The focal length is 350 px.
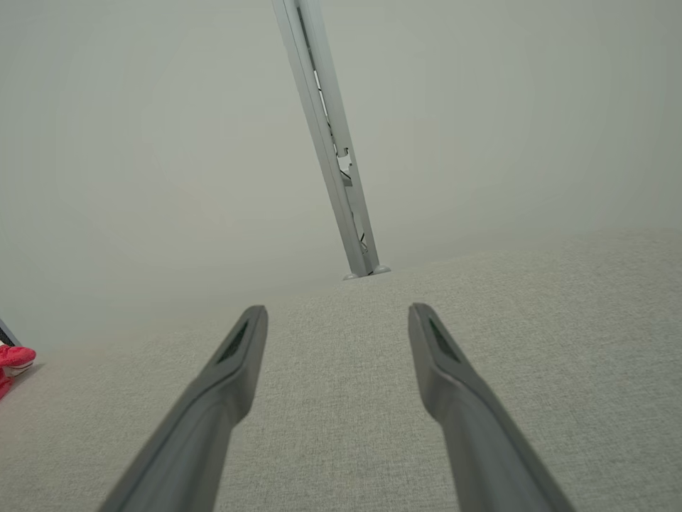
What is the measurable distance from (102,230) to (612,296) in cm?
90.8

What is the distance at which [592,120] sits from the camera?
0.625 metres

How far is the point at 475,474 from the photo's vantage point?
62mm

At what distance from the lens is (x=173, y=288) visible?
825 millimetres

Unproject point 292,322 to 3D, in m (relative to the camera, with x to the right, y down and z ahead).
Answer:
(-0.057, 0.078, 0.406)

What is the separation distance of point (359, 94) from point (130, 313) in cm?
75.1

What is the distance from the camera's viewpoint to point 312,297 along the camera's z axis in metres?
0.462

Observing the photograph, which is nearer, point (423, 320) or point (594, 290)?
point (423, 320)

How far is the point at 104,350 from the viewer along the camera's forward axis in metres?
0.483

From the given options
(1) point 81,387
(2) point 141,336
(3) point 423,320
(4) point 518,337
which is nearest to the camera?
(3) point 423,320

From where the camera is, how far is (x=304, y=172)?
69.4 cm

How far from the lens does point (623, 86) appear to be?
597 millimetres

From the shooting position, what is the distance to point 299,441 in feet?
0.824

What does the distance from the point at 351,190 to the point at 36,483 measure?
0.612 meters

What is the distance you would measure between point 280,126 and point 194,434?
661 millimetres

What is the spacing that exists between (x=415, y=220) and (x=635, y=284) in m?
0.440

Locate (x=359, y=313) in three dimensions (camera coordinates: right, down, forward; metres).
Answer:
(0.019, 0.064, 0.388)

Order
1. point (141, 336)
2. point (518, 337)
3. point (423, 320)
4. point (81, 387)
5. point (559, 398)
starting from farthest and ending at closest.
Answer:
point (141, 336), point (81, 387), point (518, 337), point (559, 398), point (423, 320)

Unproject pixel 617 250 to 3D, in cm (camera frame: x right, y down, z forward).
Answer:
(30.6, -0.6, 39.0)

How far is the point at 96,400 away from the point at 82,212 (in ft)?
1.831

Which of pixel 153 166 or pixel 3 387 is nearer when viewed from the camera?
pixel 3 387

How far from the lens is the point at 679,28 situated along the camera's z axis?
0.552m

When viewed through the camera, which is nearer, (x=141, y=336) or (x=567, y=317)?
(x=567, y=317)
